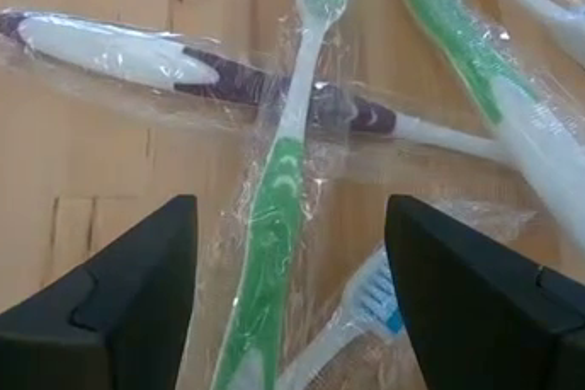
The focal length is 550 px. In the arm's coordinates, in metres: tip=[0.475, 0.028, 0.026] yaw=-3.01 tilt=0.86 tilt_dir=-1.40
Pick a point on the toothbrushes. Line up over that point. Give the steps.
Toothbrushes: at (289, 143)
Spot straight below the gripper: (299, 251)
Gap right in the image ≈ -0.001 m
Gap up in the image ≈ 0.028 m
Image right, in the arm's axes = (cos(yaw), sin(yaw)) = (cos(-3.01), sin(-3.01)) = (-0.991, -0.131)
Image up, in the arm's axes = (-sin(yaw), cos(yaw)) = (0.131, -0.991)
Move = gap right × image right + gap up × image up = -0.001 × (-0.991, -0.131) + 0.028 × (0.131, -0.991) = (0.005, -0.028) m
Goal = tip + move = (0.475, 0.028) + (0.005, -0.028) = (0.480, 0.000) m
Distance to move = √(0.005² + (-0.028)²) = 0.028 m
Lined up already (within 0.02 m)? 0.028 ≥ 0.02, so no
